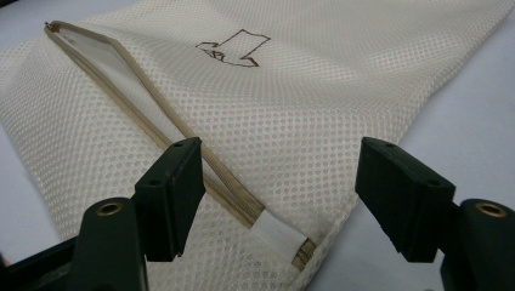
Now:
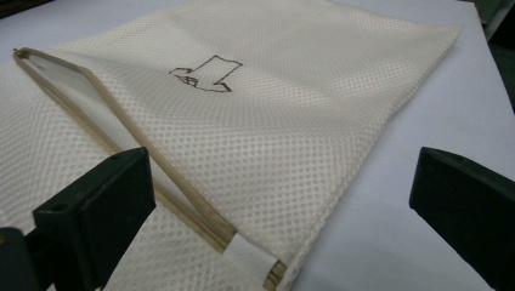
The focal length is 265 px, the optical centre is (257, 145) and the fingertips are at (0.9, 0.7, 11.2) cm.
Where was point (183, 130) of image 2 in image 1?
[211, 103]
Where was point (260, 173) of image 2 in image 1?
[290, 150]
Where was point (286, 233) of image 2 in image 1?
[316, 211]
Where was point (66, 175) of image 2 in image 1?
[97, 145]
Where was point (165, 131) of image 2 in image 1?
[193, 104]
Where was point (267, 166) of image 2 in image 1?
[298, 143]
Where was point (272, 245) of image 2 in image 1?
[302, 223]
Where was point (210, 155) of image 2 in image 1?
[239, 130]
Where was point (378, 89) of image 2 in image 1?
[417, 65]
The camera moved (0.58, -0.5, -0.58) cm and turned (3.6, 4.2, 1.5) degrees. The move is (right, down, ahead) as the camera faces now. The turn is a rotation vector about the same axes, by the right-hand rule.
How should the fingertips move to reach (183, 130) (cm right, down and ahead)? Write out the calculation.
In image 1: (211, 103)
Lens distortion: small
With the camera's turn undone = (211, 103) rotated by (-3.6, -4.2, -1.5) degrees = (190, 121)
Shift in y = 121 - 130 = -9 px, too small to triangulate
Depth by eye ≈ 16.0 cm
Right of the camera = (x - centre x) * depth / focal length = (183 - 257) * 16.0 / 265 = -4.5 cm
Down from the camera = (y - centre y) * depth / focal length = (130 - 145) * 16.0 / 265 = -0.9 cm
Offset = (right, down, depth) - fingertips = (-4.5, -0.9, 16.0) - (0.9, 0.7, 11.2) = (-5.4, -1.6, 4.8) cm
Would the fingertips close on that exact spot? no
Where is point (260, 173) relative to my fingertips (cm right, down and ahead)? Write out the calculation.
In image 1: (290, 150)
Lens distortion: small
With the camera's turn undone = (290, 150) rotated by (-3.6, -4.2, -1.5) degrees = (271, 166)
Shift in x = 271 - 260 = 11 px
Pixels from centre = 271 - 257 = 14 px
Depth = (focal length * move right - pixels from centre * move ahead) / shift = (265 * 0.58 - 14 * (-0.58)) / 11 = (153.7 - (-8.12)) / 11 = 161.82 / 11 = 14.7 cm
Right of the camera = (x - centre x) * depth / focal length = (260 - 257) * 14.7 / 265 = 0.2 cm
Down from the camera = (y - centre y) * depth / focal length = (173 - 145) * 14.7 / 265 = 1.6 cm
Offset = (right, down, depth) - fingertips = (0.2, 1.6, 14.7) - (0.9, 0.7, 11.2) = (-0.7, 0.9, 3.5) cm
Would the fingertips close on that exact spot? no
